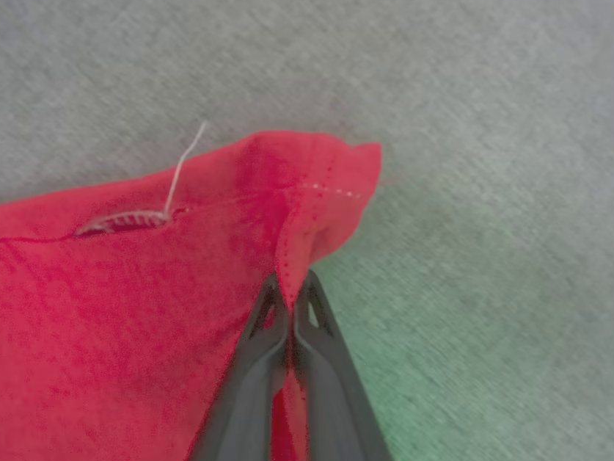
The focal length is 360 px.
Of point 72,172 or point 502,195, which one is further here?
point 502,195

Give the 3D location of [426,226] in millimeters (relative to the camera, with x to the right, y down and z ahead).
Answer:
(41, -2, 129)

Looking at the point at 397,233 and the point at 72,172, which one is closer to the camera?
the point at 72,172

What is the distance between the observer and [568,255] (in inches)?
5.62

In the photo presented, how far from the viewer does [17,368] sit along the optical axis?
9.6cm

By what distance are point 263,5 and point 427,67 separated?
61 millimetres

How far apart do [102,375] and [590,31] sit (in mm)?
217

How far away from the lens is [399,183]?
4.98 inches

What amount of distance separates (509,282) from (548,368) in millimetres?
37

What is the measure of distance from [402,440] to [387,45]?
5.39 inches

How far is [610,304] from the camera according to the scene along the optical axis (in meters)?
0.148

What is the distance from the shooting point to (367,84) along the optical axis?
12.3 cm

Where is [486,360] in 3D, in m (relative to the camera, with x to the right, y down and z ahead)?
(0.064, 0.046, 0.135)

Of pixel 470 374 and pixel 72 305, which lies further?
pixel 470 374

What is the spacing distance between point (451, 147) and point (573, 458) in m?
0.129

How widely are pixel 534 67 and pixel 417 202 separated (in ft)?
0.241

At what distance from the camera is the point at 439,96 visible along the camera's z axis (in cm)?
13.0

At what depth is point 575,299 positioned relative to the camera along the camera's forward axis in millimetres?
143

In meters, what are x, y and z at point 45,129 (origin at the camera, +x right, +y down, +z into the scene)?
(-0.078, -0.030, 0.101)

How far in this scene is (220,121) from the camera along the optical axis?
0.112 metres

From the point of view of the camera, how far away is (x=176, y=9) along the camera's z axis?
0.109m
